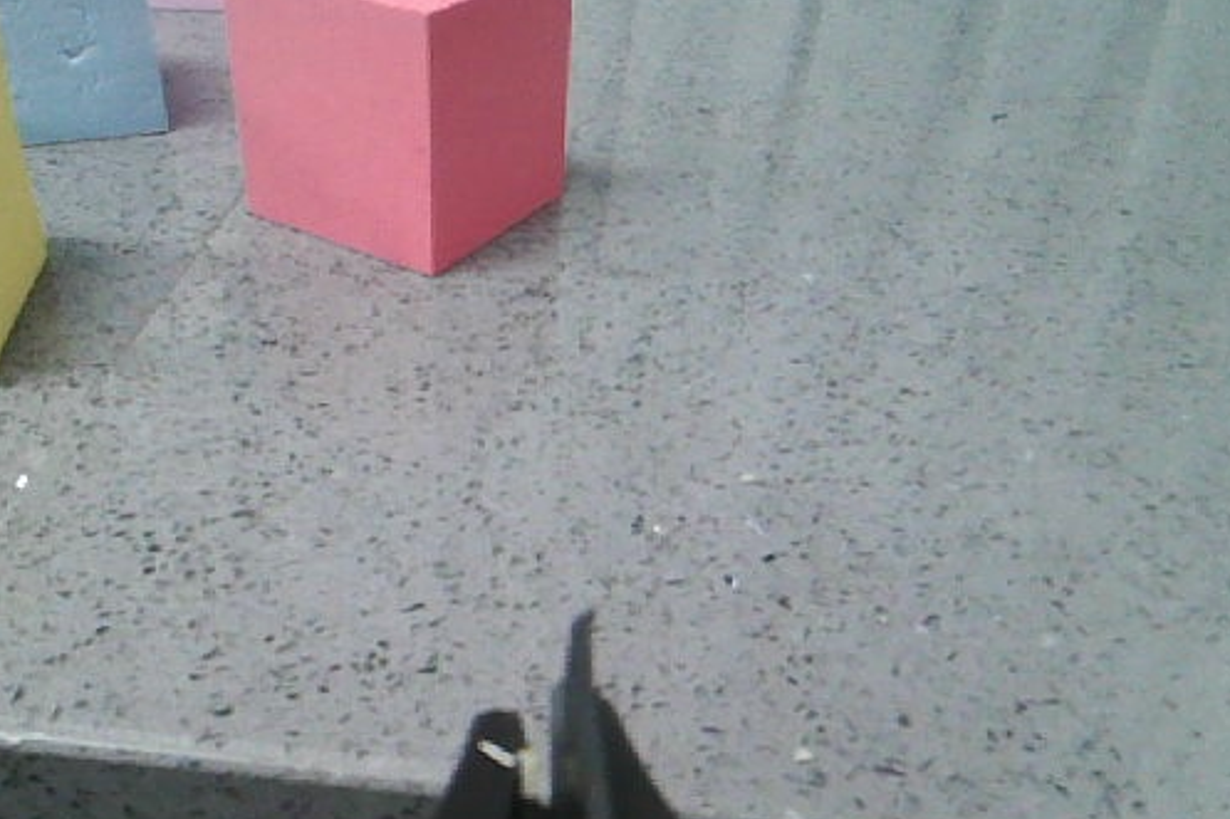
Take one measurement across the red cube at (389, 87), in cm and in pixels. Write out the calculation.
Actual span ≈ 8.3 cm
Endpoints: (231, 87), (567, 87)
Span in the image = 567 − 231 = 336 px
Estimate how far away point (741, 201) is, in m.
0.333
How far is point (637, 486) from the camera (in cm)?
22.8
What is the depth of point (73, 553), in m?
0.208
